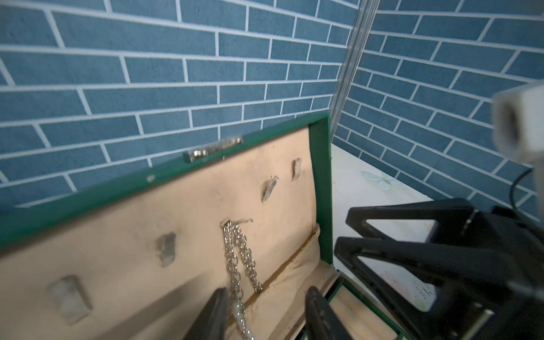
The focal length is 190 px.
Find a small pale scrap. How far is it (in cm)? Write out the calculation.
Position in the image: (274, 180)
Edge pixels: (262, 202), (277, 176)
Span in pixels = √((277 - 262)² + (202 - 176)²) = 30 px
True span ≈ 2.1 cm
Distance from the camera = focal length · true span / span in pixels = 190 · 2.1 / 30 = 13.3 cm
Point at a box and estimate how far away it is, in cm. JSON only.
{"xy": [93, 266], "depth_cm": 7.6}
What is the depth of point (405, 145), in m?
0.521
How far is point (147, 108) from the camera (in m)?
0.325
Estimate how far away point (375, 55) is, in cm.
51.8
